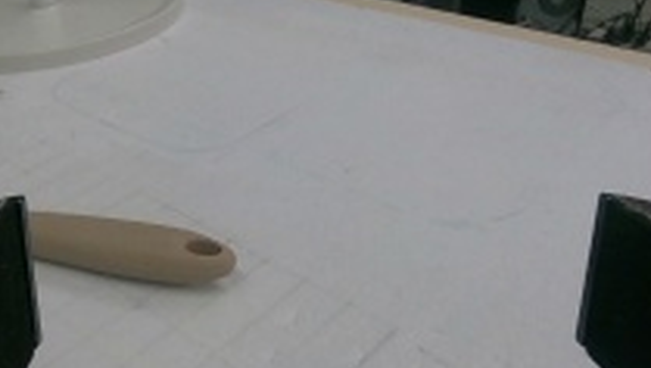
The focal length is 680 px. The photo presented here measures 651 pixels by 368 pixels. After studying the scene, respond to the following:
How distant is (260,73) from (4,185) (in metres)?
0.167

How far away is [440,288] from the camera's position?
0.813 feet

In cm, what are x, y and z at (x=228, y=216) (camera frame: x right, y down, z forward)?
(-4.1, 1.4, 28.3)

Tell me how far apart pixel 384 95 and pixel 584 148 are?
10.6 cm

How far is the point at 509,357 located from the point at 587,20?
5.688ft

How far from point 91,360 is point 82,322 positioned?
0.019m

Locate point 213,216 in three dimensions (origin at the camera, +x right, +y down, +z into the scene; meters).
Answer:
(-0.048, 0.014, 0.283)

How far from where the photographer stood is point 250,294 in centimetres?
24.3

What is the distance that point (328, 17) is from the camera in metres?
0.491

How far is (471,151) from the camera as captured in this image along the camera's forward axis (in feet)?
1.080

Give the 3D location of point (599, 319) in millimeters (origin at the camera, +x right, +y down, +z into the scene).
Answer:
(38, 19, 99)

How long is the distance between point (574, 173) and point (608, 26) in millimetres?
2011

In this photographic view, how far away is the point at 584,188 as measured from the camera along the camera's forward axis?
302 millimetres

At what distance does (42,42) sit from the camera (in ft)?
1.416

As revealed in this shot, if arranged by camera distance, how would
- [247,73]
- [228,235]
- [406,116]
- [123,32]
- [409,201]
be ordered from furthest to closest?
[123,32], [247,73], [406,116], [409,201], [228,235]

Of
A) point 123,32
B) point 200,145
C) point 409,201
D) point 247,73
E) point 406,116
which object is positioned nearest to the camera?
point 409,201

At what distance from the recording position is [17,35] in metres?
0.443

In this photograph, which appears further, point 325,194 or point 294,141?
point 294,141

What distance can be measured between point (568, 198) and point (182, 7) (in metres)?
0.326

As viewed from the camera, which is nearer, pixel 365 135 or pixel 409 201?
pixel 409 201

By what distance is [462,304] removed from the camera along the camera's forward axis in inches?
9.51

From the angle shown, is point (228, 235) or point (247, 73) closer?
point (228, 235)

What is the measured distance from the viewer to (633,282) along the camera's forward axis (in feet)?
0.301
